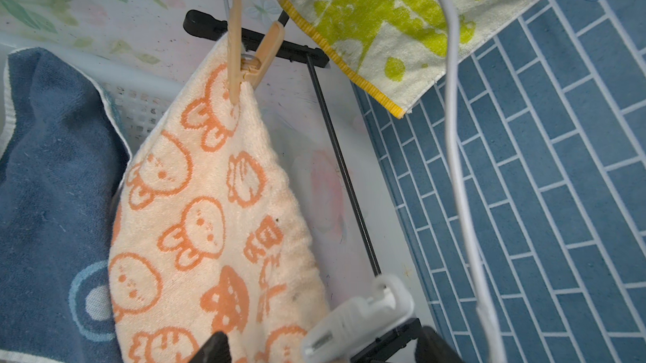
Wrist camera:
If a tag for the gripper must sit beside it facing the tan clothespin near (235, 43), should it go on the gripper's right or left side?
Left
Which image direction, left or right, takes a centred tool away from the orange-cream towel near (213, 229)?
Right
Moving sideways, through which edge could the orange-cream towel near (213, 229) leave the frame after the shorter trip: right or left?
Left
